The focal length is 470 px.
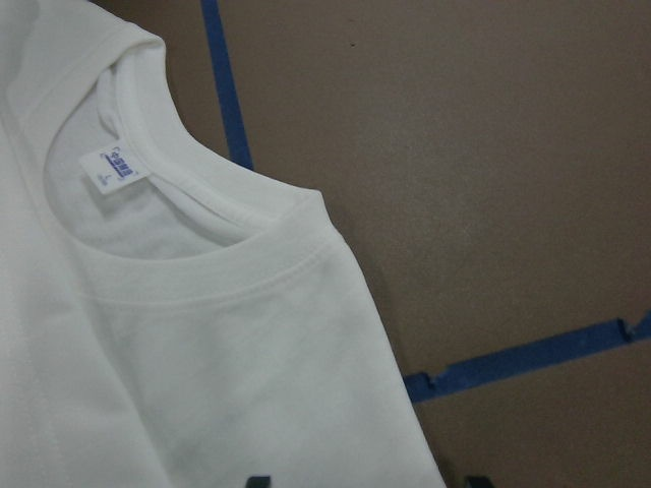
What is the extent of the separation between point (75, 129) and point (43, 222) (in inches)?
2.24

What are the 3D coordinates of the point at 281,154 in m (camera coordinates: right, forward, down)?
(-0.022, 0.229, -0.043)

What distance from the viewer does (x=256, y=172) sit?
22.5cm

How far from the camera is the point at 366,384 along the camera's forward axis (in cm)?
17.0

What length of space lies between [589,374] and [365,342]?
81 mm

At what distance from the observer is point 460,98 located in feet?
0.785

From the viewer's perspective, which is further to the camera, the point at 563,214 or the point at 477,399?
the point at 563,214

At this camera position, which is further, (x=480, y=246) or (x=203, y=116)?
(x=203, y=116)

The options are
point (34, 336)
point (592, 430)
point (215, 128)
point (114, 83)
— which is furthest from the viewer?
point (114, 83)

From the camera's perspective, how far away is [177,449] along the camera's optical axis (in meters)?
0.163

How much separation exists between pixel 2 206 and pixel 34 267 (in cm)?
4.5

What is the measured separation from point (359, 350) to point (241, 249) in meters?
0.065

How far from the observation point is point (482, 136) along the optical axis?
0.226m

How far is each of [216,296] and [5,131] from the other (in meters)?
0.162

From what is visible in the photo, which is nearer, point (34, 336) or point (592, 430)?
point (592, 430)

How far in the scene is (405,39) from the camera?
0.263 metres

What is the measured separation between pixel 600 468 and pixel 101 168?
24.2 centimetres

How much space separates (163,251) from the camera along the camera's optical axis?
206 mm

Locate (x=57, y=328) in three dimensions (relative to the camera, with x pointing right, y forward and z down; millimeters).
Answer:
(-108, 188, 35)

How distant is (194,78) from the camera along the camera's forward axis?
10.21 inches

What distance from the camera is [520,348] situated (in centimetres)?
17.5

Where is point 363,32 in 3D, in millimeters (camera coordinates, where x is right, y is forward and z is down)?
(21, 268, -120)

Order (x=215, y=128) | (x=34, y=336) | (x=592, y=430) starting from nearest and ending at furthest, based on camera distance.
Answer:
(x=592, y=430), (x=34, y=336), (x=215, y=128)
